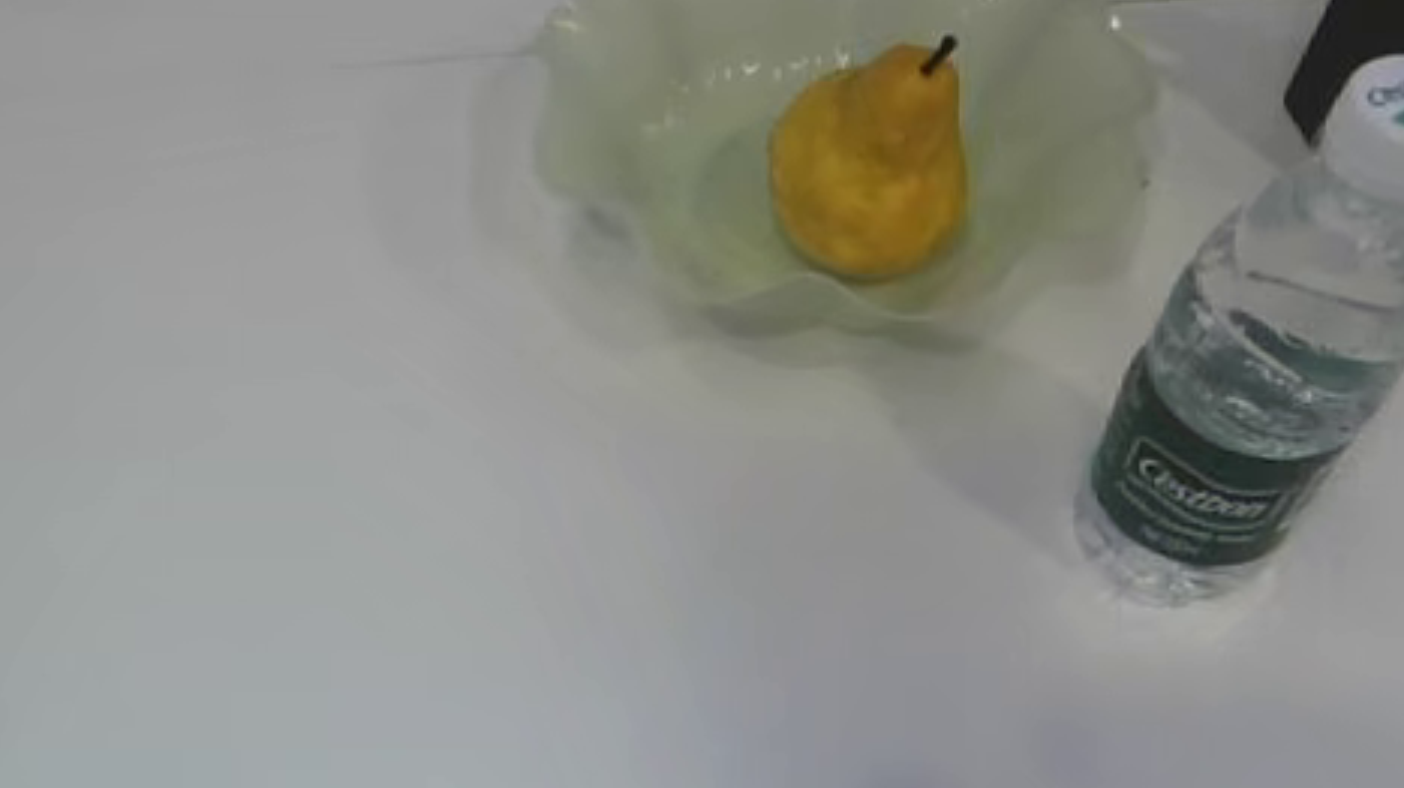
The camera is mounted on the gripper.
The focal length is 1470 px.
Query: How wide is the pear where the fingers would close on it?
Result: approximately 0.065 meters
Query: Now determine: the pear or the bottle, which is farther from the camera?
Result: the pear
